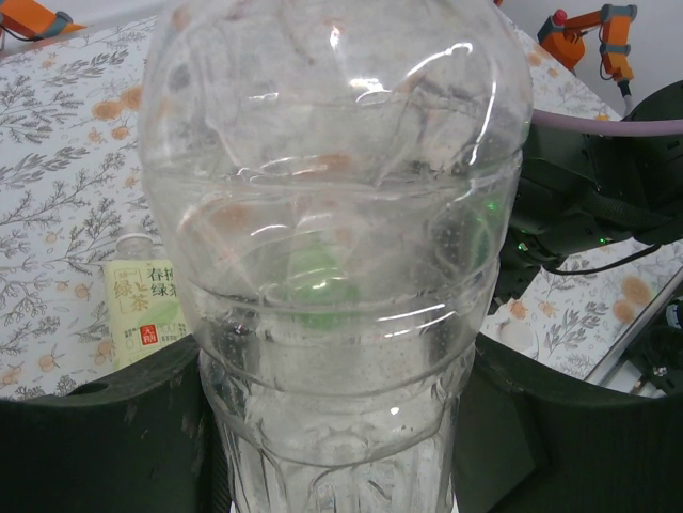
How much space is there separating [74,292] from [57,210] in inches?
3.79

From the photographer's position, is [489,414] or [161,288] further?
[161,288]

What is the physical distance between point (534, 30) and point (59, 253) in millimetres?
851

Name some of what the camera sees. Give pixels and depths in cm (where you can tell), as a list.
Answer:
- pale yellow-green label [144, 305]: 34.9 cm
- plain clear bottle [336, 214]

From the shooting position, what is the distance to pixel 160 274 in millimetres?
374

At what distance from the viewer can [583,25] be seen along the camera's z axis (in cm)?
70.8

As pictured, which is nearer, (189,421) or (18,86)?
(189,421)

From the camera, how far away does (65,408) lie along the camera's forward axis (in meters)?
0.051

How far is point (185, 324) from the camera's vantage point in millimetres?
367

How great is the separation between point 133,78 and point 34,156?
0.154m

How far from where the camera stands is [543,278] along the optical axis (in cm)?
50.4

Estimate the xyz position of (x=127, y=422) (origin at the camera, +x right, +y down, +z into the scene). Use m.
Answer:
(-0.032, 0.026, 0.064)

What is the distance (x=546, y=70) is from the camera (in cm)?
68.3

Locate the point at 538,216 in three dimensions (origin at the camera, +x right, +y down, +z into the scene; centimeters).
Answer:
(13.1, -2.7, 27.0)

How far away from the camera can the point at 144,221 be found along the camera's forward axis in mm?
440

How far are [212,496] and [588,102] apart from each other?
776 millimetres

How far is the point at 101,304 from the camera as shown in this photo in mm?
397

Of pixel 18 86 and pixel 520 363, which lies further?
pixel 18 86
